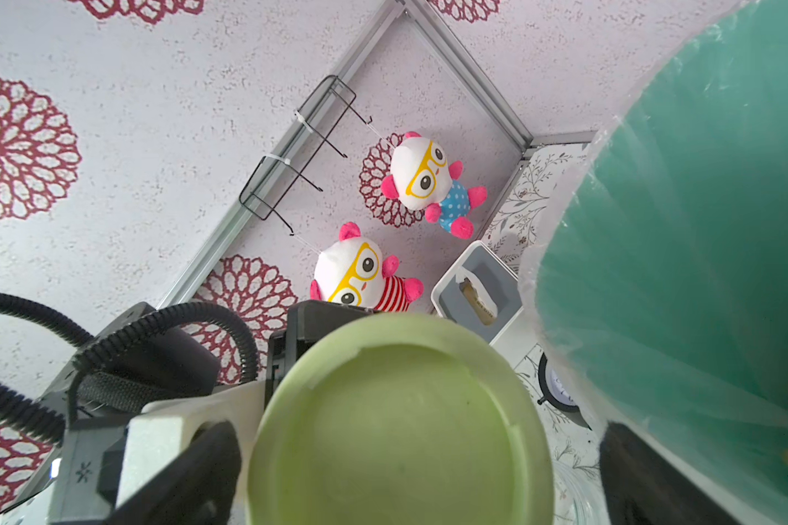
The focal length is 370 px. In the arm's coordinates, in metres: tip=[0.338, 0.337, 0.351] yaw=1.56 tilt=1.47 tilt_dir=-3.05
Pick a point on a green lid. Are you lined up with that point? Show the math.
Green lid: at (400, 476)
Spot straight below the gripper: (423, 446)
Offset right in the image ≈ -0.005 m
Offset up in the image ≈ -0.006 m
Image right, in the arm's axes = (cos(yaw), sin(yaw)) = (cos(1.56), sin(1.56)) = (0.011, 1.000)
Image up, in the arm's axes = (-sin(yaw), cos(yaw)) = (-1.000, 0.011)
Move = offset right × image right + offset up × image up = -0.005 × (0.011, 1.000) + (-0.006) × (-1.000, 0.011) = (0.006, -0.005) m
New position = tip + move = (0.338, 0.337) + (0.006, -0.005) = (0.344, 0.332) m
Length of the move = √(0.006² + (-0.005)²) = 0.008 m
Lined up (within 0.02 m)? 0.008 < 0.02, so yes
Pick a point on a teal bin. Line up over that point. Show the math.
Teal bin: at (751, 246)
Spot straight below the gripper: (423, 446)
Offset right in the image ≈ 0.117 m
Offset up in the image ≈ 0.144 m
Image right, in the arm's axes = (cos(yaw), sin(yaw)) = (cos(1.56), sin(1.56)) = (0.011, 1.000)
Image up, in the arm's axes = (-sin(yaw), cos(yaw)) = (-1.000, 0.011)
Move = offset right × image right + offset up × image up = 0.117 × (0.011, 1.000) + 0.144 × (-1.000, 0.011) = (-0.143, 0.119) m
New position = tip + move = (0.338, 0.337) + (-0.143, 0.119) = (0.195, 0.456) m
Length of the move = √((-0.143)² + 0.119²) = 0.186 m
Lined up already (within 0.02 m)? 0.186 ≥ 0.02, so no
